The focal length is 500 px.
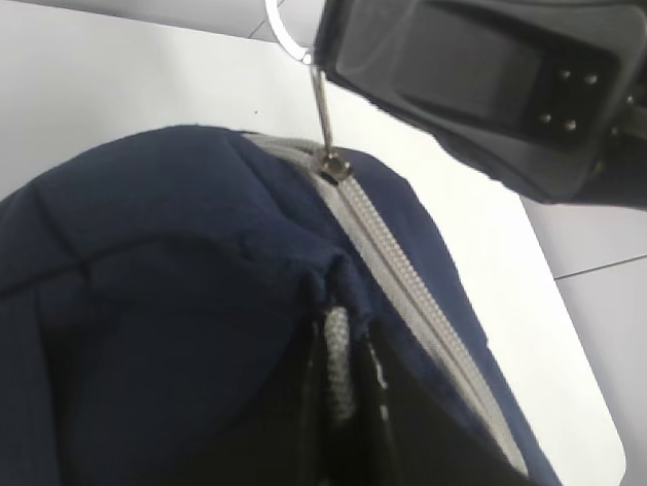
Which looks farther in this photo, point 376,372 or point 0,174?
point 0,174

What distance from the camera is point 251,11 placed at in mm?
412

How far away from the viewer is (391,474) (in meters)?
0.063

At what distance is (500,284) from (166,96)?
1.221ft

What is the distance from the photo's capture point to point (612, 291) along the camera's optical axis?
61.6 centimetres

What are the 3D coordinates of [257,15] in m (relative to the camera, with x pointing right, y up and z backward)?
(-0.056, 0.192, -0.423)

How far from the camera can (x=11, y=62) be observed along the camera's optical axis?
27.5 centimetres

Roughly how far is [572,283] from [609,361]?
0.105 m

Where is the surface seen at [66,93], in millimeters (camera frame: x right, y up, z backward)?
(-147, 86, -289)

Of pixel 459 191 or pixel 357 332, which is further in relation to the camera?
pixel 459 191

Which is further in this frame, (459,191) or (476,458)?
(459,191)

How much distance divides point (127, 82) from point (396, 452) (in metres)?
0.311

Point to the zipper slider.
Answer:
(332, 168)

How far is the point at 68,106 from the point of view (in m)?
0.287

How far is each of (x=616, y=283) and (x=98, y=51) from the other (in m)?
0.595

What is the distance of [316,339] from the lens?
0.332 ft

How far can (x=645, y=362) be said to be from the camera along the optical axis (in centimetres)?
61.4

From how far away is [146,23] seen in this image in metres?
0.348
